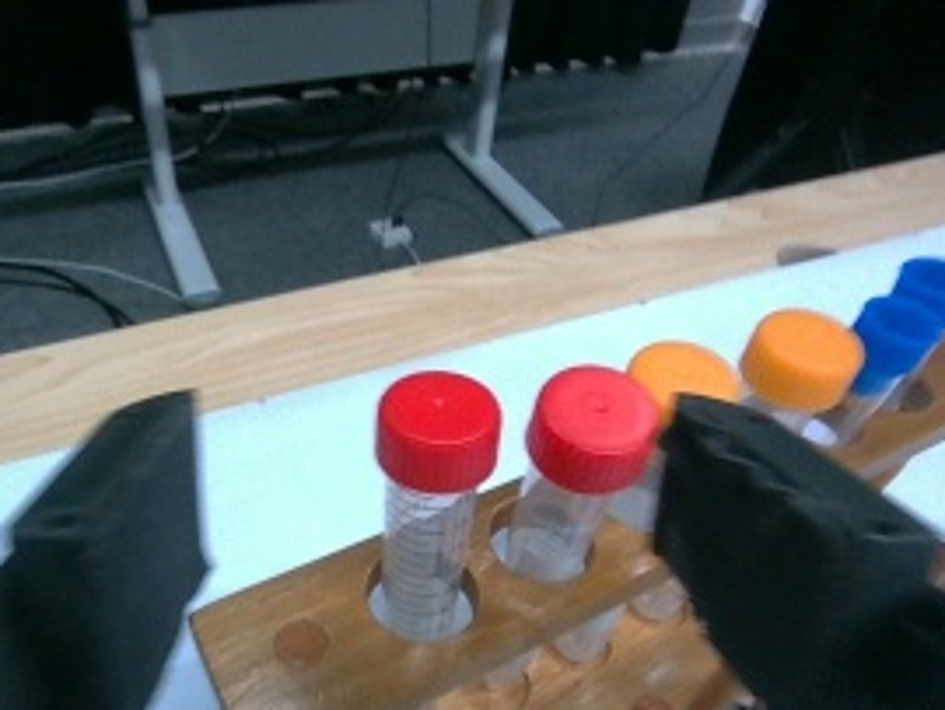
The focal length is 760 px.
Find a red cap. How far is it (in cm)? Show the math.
Location: (439, 410)
Edges: (379, 431), (498, 431)
Apparent size = 498 - 379 = 119 px
True size ≈ 1.8 cm
Distance = focal length · true size / apparent size = 760 · 1.8 / 119 = 11.5 cm
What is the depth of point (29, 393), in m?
0.35
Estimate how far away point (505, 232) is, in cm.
161.7
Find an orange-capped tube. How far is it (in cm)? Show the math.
Location: (806, 355)
Edges: (753, 340), (844, 392)
Apparent size = √((844 - 753)² + (392 - 340)²) = 105 px
True size ≈ 2.0 cm
Distance = focal length · true size / apparent size = 760 · 2.0 / 105 = 14.5 cm
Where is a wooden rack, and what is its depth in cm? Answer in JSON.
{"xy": [316, 673], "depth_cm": 14.2}
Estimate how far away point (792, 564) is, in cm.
7.1
